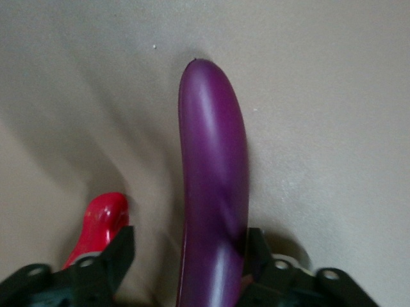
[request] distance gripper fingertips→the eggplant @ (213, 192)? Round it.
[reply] I'd put it at 6 cm.
